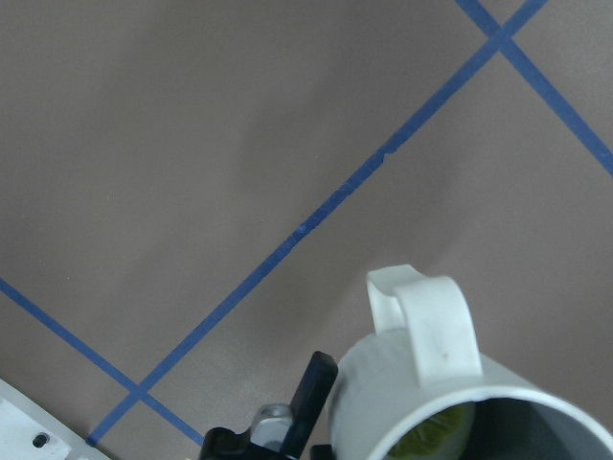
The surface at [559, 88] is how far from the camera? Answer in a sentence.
Its depth is about 294 millimeters.
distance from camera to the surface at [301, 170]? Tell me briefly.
About 321 millimeters.
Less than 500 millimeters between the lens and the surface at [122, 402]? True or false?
True
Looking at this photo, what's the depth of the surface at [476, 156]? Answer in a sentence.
That's 310 millimeters.
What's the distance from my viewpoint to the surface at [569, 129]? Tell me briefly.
Maybe 302 millimeters.
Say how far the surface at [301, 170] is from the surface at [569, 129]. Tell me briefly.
Roughly 185 millimeters.
